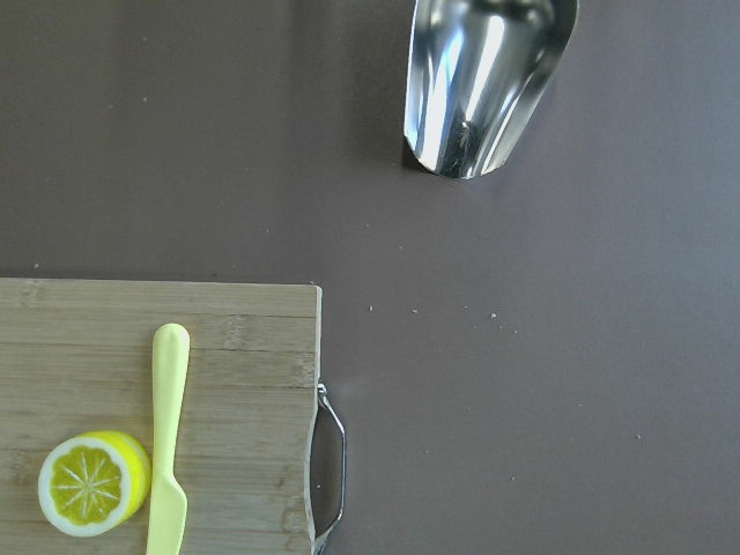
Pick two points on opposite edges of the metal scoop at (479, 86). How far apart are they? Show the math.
Physical size ≈ 8.6 cm
Edges: (405, 82), (544, 91)
Apparent size = sqrt((544 - 405)^2 + (91 - 82)^2) = 139 px
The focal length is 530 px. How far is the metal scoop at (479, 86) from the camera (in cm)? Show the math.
Distance from the camera = focal length * physical size / apparent size = 530 * 8.6 / 139 = 32.8 cm
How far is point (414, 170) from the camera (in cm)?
35.9
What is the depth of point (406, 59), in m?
0.36
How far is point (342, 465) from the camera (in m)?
0.35
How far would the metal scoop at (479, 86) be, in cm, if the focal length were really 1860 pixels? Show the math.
Distance from the camera = focal length * physical size / apparent size = 1860 * 8.6 / 139 = 115.1 cm
